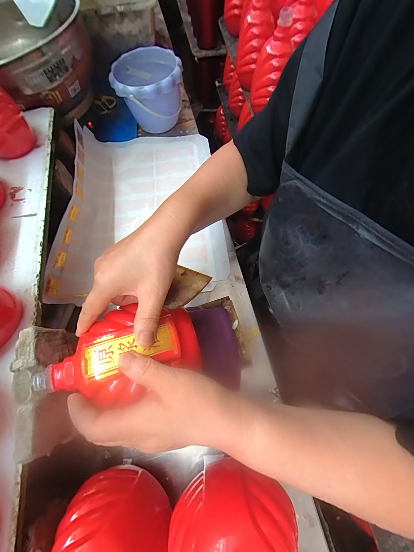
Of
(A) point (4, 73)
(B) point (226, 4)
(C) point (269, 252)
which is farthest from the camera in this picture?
(B) point (226, 4)

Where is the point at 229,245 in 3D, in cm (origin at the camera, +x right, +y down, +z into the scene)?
(4.5, -6.1, 41.9)

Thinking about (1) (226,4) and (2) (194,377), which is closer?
(2) (194,377)

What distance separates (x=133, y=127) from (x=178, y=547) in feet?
2.544

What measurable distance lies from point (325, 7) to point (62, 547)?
112.0 cm

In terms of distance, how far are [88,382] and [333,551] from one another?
385mm

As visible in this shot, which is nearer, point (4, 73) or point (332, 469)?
point (332, 469)

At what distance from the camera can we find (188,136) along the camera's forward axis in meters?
0.550

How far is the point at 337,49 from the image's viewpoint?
0.173m

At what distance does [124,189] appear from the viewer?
49.4 centimetres

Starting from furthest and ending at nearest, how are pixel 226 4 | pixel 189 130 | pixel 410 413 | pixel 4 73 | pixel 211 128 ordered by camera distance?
pixel 211 128
pixel 226 4
pixel 189 130
pixel 4 73
pixel 410 413

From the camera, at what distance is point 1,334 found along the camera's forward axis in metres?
0.239

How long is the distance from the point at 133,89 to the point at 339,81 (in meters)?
0.430

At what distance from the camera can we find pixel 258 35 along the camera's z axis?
1.569ft

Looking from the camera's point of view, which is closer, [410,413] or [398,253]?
[398,253]

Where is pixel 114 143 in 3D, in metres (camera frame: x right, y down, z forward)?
(-0.239, -0.343, 0.543)

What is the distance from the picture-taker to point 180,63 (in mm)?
472

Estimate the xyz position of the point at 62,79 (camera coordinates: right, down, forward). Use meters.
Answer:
(-0.268, -0.365, 0.391)

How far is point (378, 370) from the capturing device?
0.670 ft

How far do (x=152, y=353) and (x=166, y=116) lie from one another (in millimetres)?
551

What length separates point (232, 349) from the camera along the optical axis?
0.315m

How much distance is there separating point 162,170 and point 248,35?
0.365 meters

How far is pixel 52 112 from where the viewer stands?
1.273 ft
